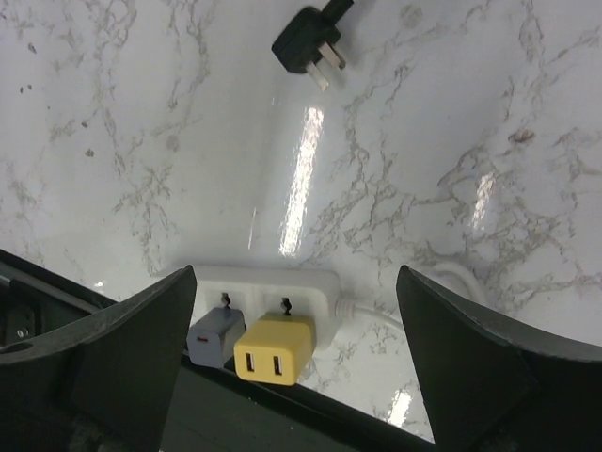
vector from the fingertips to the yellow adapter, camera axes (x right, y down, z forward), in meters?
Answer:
(-0.012, 0.051, 0.067)
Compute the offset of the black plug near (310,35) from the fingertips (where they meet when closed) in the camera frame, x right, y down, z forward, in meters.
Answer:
(0.008, -0.129, 0.057)
